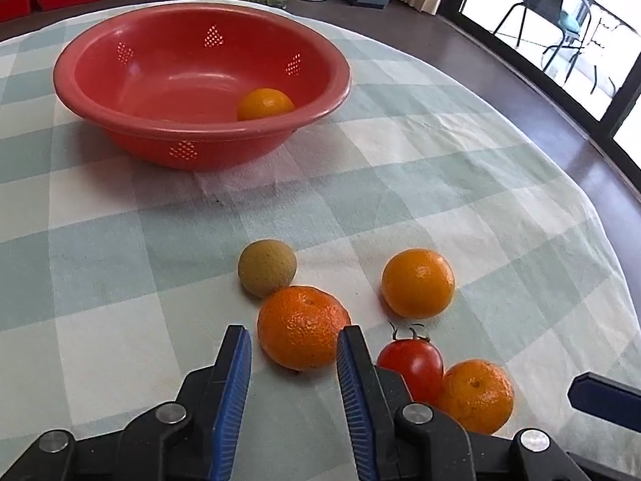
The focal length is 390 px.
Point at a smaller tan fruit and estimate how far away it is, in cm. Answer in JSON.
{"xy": [267, 265], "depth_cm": 17.9}
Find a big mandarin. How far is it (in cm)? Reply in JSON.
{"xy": [302, 320], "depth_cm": 15.4}
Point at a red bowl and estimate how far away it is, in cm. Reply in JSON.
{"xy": [164, 76], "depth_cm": 29.5}
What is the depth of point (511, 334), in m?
0.203
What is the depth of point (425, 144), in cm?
30.7
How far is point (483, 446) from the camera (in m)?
0.070
